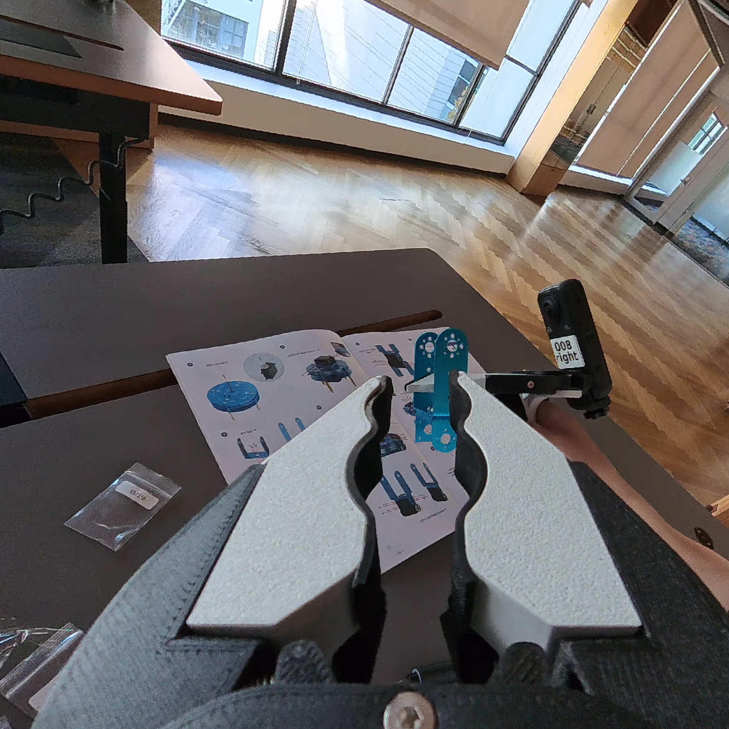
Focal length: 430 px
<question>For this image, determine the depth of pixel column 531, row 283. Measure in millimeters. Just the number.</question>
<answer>3971</answer>
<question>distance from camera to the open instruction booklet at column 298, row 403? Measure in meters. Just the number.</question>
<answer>0.46</answer>
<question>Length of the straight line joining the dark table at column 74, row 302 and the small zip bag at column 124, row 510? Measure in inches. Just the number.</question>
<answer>9</answer>
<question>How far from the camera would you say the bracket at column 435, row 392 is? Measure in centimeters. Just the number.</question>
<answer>14</answer>
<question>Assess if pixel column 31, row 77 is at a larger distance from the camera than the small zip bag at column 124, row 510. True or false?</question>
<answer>true</answer>
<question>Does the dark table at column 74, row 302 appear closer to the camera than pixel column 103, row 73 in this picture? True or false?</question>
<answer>true</answer>
